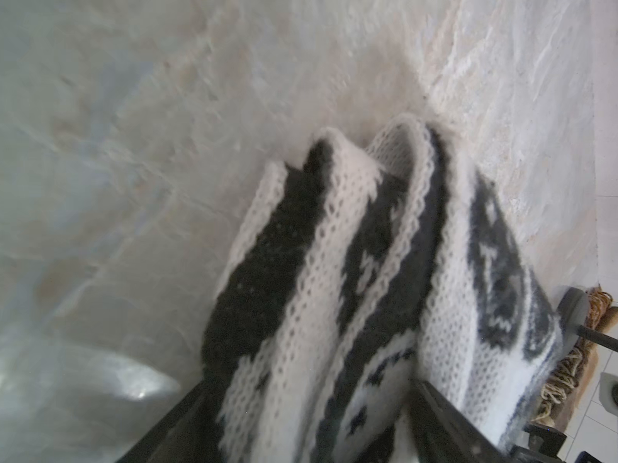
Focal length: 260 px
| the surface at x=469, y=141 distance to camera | 145 millimetres |
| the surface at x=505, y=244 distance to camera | 90 millimetres |
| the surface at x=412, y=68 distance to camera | 110 millimetres |
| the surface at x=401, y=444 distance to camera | 78 millimetres |
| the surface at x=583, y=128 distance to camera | 244 millimetres |
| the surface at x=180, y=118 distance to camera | 71 millimetres |
